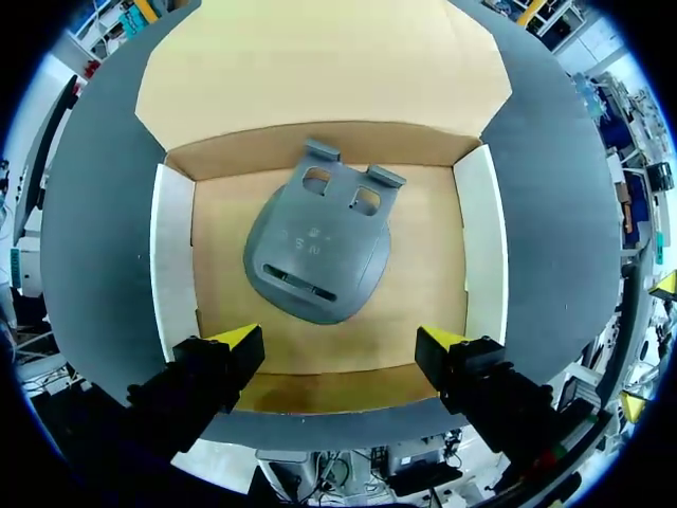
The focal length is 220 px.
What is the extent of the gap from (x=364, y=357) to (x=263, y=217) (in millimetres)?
105

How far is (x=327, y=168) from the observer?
114 millimetres

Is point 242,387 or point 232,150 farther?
point 232,150

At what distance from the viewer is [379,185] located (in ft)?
0.375

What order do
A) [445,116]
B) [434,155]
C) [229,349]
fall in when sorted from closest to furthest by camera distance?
[229,349]
[445,116]
[434,155]

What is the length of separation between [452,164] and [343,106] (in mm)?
87

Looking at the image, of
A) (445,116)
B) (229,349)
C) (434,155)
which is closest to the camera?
(229,349)

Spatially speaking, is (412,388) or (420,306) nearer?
(412,388)

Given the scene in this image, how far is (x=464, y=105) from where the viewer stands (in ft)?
0.283

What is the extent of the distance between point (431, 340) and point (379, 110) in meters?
0.107

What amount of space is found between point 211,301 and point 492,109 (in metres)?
0.209

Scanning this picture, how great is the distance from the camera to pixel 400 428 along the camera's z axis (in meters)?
0.131

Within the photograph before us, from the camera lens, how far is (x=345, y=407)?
0.095m

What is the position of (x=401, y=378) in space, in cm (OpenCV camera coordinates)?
(3.7, 8.0, 11.7)

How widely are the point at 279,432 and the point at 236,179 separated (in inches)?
7.54

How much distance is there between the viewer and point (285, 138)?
104mm

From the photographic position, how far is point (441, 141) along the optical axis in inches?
4.32

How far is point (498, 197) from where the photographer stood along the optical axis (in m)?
0.097

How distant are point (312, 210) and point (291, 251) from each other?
2.4cm

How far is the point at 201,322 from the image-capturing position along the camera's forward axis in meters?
0.126

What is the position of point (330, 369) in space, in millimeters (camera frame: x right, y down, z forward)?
(-6, 78, 128)

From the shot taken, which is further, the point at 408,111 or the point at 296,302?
the point at 296,302

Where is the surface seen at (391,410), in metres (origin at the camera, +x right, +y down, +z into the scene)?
(0.038, 0.121, 0.131)
